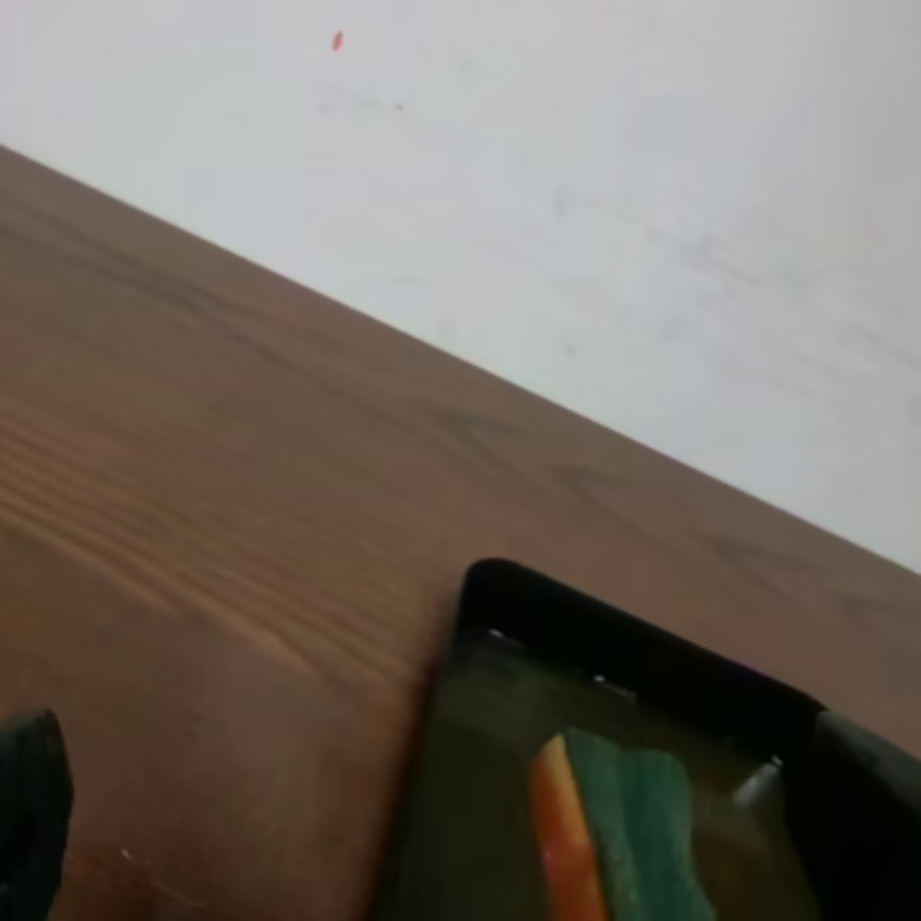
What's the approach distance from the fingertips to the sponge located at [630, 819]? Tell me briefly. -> Roughly 5.0 inches ahead of the tips.
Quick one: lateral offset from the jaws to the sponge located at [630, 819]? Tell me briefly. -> Around 2.7 inches to the right.
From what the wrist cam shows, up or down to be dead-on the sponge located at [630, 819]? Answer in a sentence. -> Shift down.
